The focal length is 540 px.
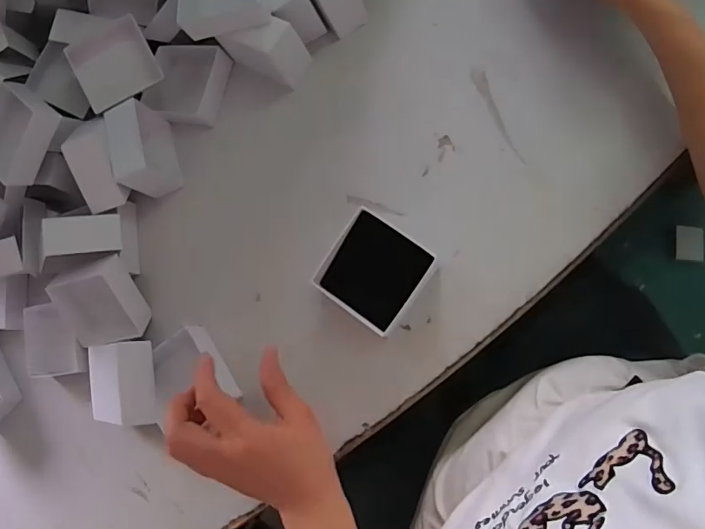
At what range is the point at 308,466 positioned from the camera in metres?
0.38

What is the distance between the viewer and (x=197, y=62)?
0.55 meters

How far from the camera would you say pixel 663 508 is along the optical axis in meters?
0.21

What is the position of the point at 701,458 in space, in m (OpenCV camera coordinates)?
(0.179, 0.092, 0.215)

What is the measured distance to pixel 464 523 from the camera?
0.34m

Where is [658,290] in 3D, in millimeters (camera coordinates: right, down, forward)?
(729, 49, 1126)

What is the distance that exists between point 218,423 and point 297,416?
0.06m

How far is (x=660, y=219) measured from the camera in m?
1.09

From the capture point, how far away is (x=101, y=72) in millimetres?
456

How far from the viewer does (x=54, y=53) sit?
1.533 ft

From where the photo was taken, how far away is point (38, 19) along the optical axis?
0.49 metres

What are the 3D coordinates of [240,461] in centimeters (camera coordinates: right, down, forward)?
(-7.9, 14.3, 36.6)

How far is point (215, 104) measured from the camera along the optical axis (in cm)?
50.6
